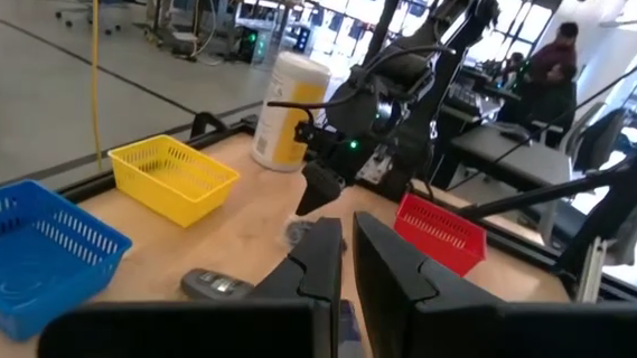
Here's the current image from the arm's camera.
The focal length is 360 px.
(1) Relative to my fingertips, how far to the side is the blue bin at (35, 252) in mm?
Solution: 301mm left
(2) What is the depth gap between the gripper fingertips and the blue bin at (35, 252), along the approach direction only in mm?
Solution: 224mm
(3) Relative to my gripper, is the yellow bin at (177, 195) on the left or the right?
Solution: left
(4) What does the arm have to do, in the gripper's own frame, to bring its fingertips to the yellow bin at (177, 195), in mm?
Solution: 181mm left / 144mm down / 321mm forward
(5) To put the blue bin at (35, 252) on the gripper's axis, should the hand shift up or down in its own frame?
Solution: down
